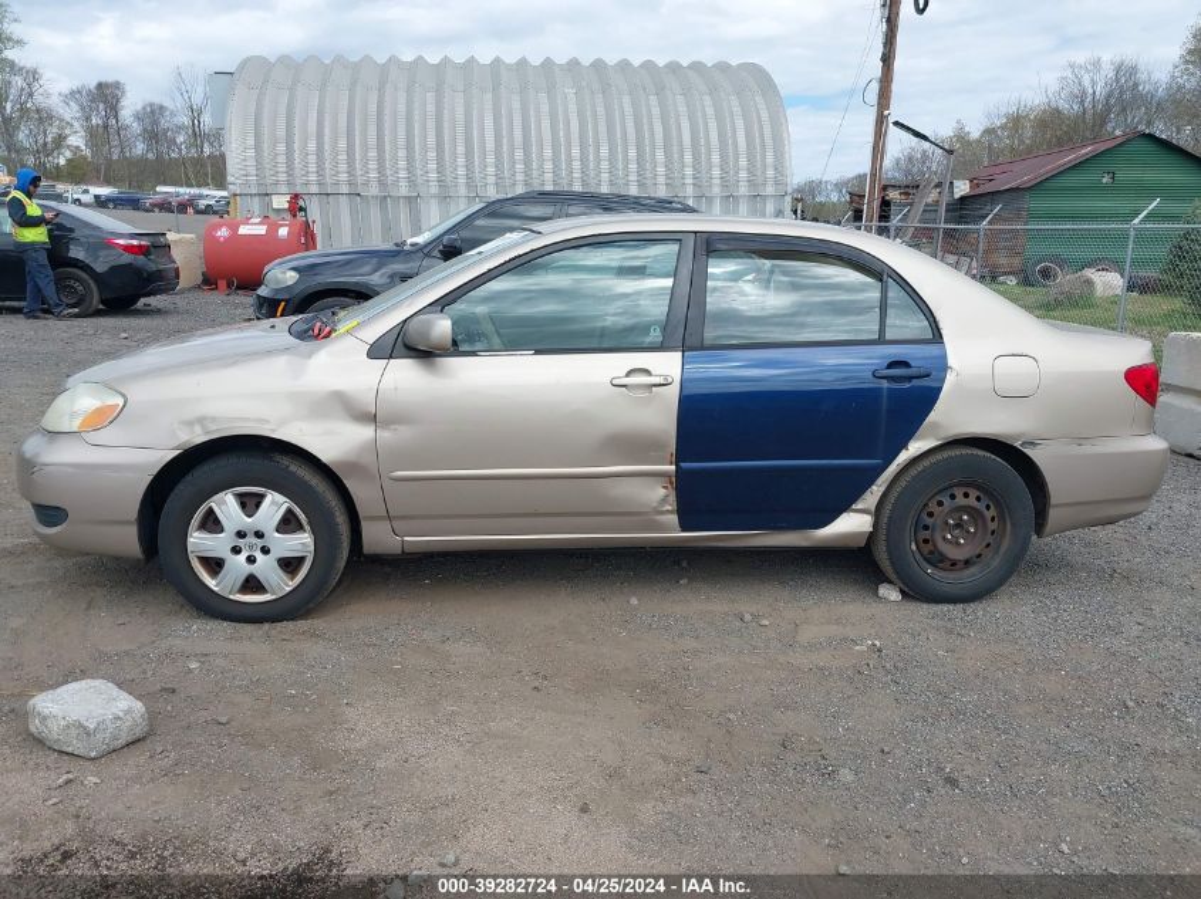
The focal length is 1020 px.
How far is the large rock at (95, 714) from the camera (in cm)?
318.0
